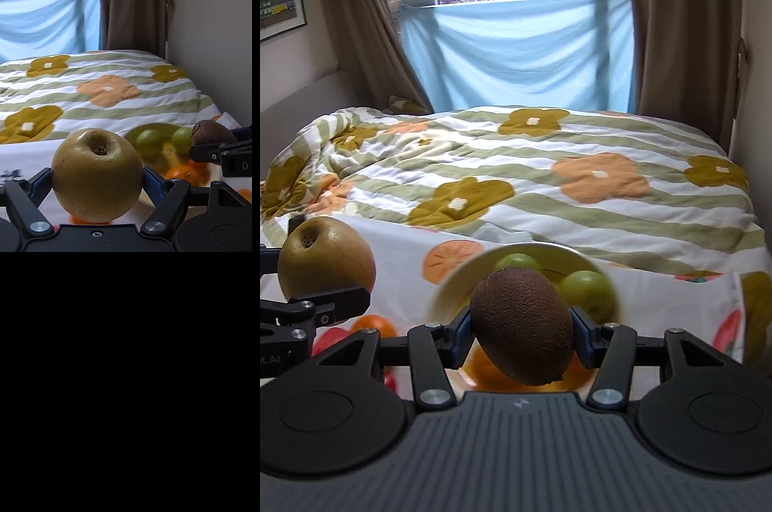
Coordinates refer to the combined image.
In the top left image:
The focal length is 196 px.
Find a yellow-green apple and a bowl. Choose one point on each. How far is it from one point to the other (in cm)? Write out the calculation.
Yellow-green apple: at (96, 175), depth: about 11.4 cm
Bowl: at (132, 136), depth: about 38.0 cm
Offset across the image: about 6.9 cm
Depth offset = 38.0 - 11.4 = 26.6 cm
Distance = sqrt(offset across the image^2 + depth offset^2) = sqrt(6.9^2 + 26.6^2) = 27.5 cm
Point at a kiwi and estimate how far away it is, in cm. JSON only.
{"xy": [213, 134], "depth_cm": 17.7}
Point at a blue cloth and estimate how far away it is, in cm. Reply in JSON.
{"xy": [28, 18], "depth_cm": 130.9}
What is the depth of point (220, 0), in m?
0.72
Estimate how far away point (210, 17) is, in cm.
85.6
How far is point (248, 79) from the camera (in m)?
0.72
